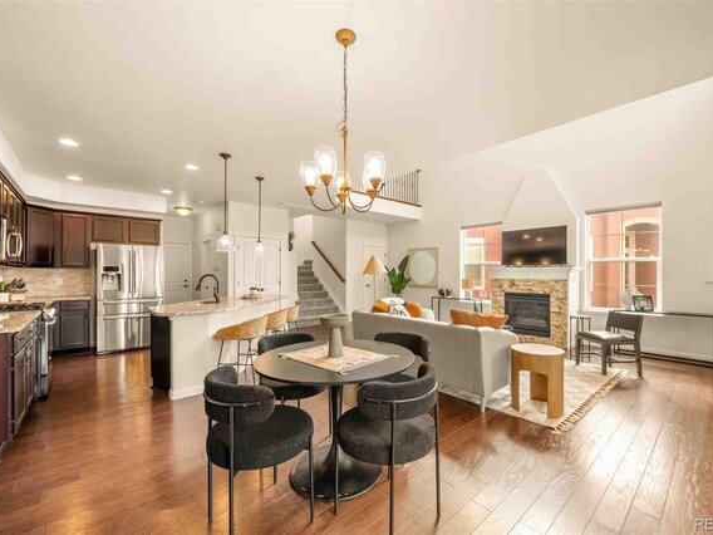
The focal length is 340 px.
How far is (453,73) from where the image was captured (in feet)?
7.85

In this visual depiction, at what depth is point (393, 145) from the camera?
3.75m

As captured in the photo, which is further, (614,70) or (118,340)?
(118,340)

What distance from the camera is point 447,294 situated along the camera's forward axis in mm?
7868

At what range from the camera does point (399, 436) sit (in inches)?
71.9

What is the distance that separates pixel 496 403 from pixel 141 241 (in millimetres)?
6403

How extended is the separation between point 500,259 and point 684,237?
2.97 m

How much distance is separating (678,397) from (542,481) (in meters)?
2.55

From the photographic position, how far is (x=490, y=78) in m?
2.45

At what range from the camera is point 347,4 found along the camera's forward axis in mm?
1821

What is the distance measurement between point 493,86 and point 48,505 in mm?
4003

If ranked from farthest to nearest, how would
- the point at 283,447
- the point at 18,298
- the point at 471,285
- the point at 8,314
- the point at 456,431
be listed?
the point at 471,285
the point at 18,298
the point at 8,314
the point at 456,431
the point at 283,447

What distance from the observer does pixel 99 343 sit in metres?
5.76

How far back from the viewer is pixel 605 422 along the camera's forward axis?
2940mm

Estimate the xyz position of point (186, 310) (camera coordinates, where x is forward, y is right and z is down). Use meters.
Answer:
(3.86, -1.85, 0.47)

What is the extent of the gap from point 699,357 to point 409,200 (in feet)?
20.3

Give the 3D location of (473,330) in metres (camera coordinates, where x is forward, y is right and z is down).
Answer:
(3.22, 1.13, 0.61)

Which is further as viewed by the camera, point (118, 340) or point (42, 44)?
point (118, 340)

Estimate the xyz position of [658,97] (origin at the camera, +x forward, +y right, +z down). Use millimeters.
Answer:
(5060, 4682, -2632)

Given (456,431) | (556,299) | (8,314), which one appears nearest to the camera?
(456,431)

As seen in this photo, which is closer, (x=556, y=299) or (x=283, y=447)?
(x=283, y=447)

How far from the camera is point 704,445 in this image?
2.51 m

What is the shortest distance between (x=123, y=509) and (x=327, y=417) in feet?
5.17
